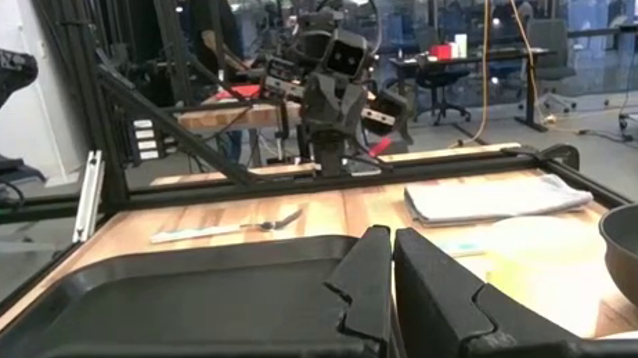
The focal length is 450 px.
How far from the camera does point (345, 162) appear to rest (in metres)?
0.797

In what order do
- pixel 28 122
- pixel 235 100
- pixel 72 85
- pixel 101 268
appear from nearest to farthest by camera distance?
pixel 101 268 → pixel 72 85 → pixel 235 100 → pixel 28 122

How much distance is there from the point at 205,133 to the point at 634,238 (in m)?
1.597

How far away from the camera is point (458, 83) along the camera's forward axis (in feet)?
15.861

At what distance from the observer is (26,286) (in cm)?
55.5

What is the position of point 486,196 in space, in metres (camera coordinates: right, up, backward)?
(0.247, -0.026, -0.644)

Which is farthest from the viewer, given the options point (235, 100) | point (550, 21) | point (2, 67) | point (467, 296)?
point (550, 21)

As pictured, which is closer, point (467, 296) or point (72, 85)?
point (467, 296)

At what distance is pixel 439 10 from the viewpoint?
435.0cm

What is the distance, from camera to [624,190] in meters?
2.717

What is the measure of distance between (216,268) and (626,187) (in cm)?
307.3

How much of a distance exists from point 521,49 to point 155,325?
4.636 metres

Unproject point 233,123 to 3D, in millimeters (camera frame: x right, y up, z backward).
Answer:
(-325, 213, -1761)

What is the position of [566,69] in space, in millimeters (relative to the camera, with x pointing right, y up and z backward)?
(2619, 1157, -4528)

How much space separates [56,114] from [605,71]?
5.110m

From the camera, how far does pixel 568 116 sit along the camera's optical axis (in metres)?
4.750

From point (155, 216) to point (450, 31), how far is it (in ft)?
14.008

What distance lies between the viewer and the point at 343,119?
0.544 m

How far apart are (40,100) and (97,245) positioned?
9.457ft

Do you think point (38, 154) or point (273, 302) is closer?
point (273, 302)

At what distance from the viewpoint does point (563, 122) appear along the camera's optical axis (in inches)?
177.02

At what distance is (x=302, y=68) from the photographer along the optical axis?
22.86 inches

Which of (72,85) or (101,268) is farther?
(72,85)
